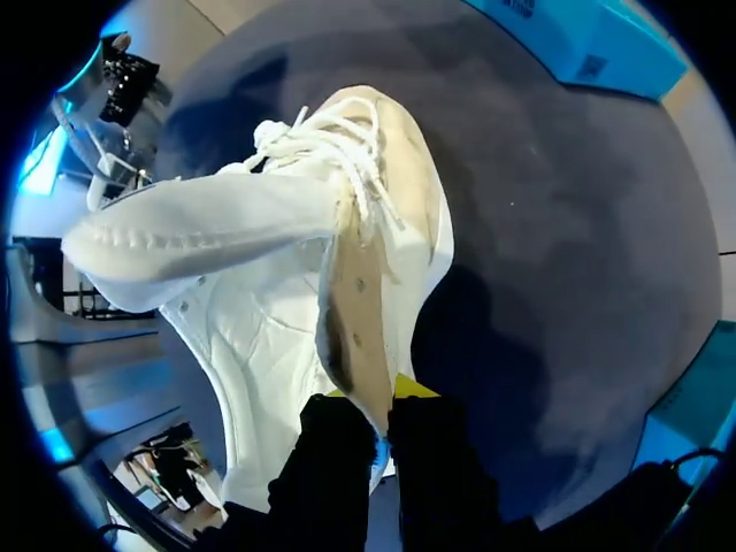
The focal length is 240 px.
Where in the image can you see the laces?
(334,143)

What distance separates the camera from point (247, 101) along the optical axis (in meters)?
0.22

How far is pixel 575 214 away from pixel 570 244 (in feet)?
0.09

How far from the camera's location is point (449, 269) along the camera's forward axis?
0.578 ft

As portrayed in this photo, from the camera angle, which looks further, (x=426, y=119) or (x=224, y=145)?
(x=224, y=145)

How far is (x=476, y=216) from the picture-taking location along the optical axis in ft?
0.56

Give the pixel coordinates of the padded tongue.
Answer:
(197, 229)

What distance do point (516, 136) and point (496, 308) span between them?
0.15 m

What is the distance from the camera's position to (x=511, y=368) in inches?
6.55

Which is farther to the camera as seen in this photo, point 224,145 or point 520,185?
point 224,145

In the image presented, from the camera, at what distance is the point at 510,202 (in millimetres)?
166

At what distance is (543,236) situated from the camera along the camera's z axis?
6.33 inches

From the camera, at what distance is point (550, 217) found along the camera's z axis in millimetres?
159

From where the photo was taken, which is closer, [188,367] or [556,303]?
[556,303]

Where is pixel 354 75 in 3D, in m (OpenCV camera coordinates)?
(-0.032, -0.226, 0.190)

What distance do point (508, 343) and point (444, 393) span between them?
0.214 feet

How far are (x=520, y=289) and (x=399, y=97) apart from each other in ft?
0.67

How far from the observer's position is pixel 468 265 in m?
0.17

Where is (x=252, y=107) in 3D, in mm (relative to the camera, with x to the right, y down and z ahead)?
(-170, -226, 216)
